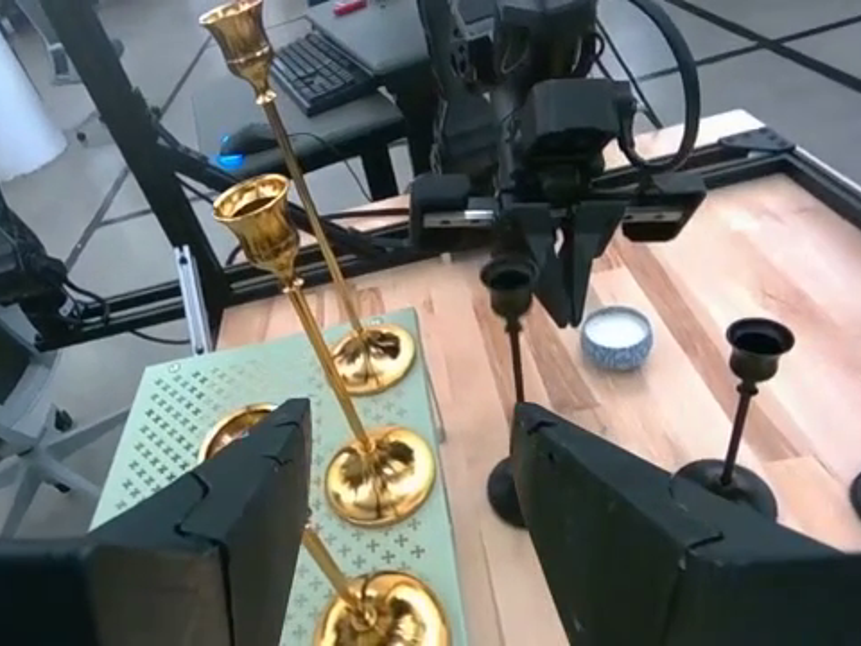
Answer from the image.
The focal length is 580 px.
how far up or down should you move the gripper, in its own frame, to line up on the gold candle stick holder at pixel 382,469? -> down by 0.136 m
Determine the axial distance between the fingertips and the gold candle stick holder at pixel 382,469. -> 0.184 m
